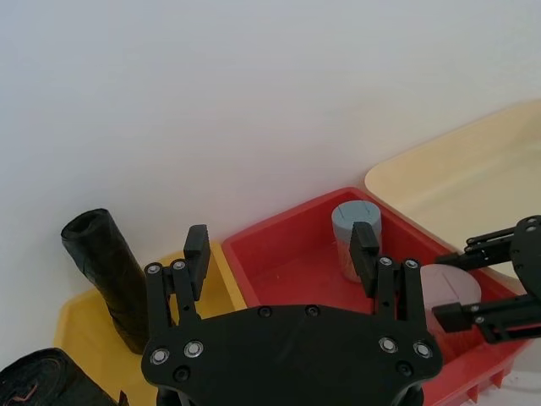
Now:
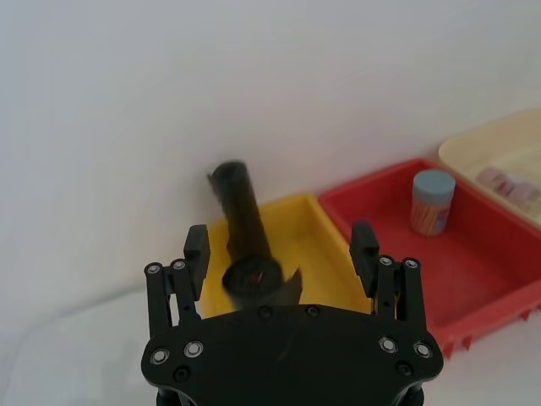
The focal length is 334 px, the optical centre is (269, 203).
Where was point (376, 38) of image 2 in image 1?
[259, 50]
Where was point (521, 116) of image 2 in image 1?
[454, 133]
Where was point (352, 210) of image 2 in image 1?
[271, 255]
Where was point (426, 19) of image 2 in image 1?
[317, 28]
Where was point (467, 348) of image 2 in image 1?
out of view
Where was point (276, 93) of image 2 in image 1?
[140, 120]
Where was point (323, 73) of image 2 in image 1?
[198, 93]
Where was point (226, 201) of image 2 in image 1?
[84, 259]
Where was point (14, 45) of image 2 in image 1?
out of view
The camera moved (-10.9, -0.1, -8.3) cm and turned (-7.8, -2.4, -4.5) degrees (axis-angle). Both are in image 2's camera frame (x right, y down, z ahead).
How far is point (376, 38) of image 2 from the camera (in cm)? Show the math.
Same point in image 1: (259, 50)
Lens distortion: small
Without the rotation = (259, 50) rotated by (7.8, 2.4, 4.5) degrees = (288, -9)
Disparity in x = 288 - 376 = -88 px
Pixels from centre = 288 - 269 = 19 px
Depth = (focal length * move right - pixels from centre * move ahead) / disparity = (334 * (-10.9) - 19 * (-8.3)) / (-88) = (-3640.6 - (-157.7)) / (-88) = -3482.9 / (-88) = 39.6 cm
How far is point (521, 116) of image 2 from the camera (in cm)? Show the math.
Same point in image 1: (454, 133)
Lens distortion: small
Without the rotation = (454, 133) rotated by (7.8, 2.4, 4.5) degrees = (487, 98)
Disparity in x = 487 - 521 = -34 px
Pixels from centre = 487 - 269 = 218 px
Depth = (focal length * move right - pixels from centre * move ahead) / disparity = (334 * (-10.9) - 218 * (-8.3)) / (-34) = (-3640.6 - (-1809.4)) / (-34) = -1831.2 / (-34) = 53.9 cm
